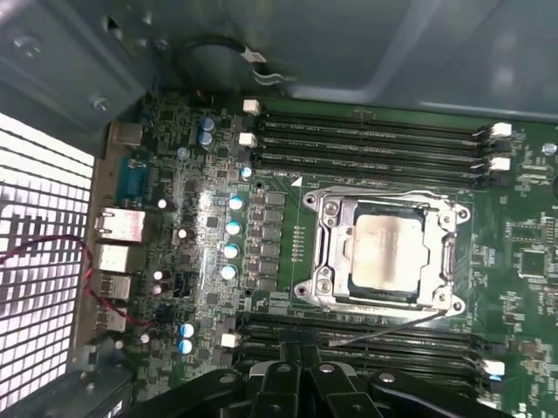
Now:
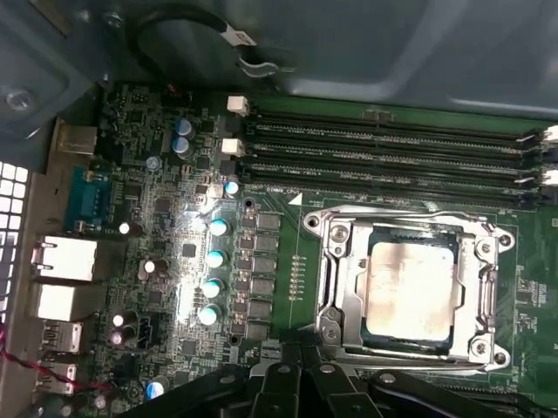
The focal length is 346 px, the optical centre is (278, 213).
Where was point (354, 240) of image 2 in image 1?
[343, 213]
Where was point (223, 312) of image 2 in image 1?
[239, 270]
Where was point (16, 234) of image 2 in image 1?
[86, 205]
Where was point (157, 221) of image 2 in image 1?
[186, 199]
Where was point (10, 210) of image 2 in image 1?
[83, 186]
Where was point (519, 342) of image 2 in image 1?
[473, 294]
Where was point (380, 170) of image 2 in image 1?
[364, 158]
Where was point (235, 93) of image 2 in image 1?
[249, 97]
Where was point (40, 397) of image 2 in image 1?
[99, 333]
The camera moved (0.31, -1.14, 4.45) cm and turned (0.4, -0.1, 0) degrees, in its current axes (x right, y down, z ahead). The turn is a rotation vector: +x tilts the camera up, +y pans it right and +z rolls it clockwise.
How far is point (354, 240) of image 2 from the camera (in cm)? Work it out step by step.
Same point in image 1: (343, 213)
Lens distortion: small
Corrected for the turn = (343, 213) rotated by (-0.4, 0.1, 0) degrees = (344, 215)
Shift in y = 215 - 240 = -25 px
Pixels from centre = 215 - 213 = 2 px
Depth = (focal length · move down - pixels from centre · move ahead) / shift = (346 · (-1.14) - 2 · 4.45) / (-25) = (-394.44 - 8.9) / (-25) = -403.34 / (-25) = 16.1 cm
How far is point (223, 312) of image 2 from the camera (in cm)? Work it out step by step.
Same point in image 1: (239, 270)
Lens distortion: small
Corrected for the turn = (239, 270) rotated by (-0.4, 0.1, 0) degrees = (240, 272)
Shift in y = 272 - 312 = -40 px
Pixels from centre = 272 - 213 = 59 px
Depth = (focal length · move down - pixels from centre · move ahead) / shift = (346 · (-1.14) - 59 · 4.45) / (-40) = (-394.44 - 262.55) / (-40) = -656.99 / (-40) = 16.4 cm
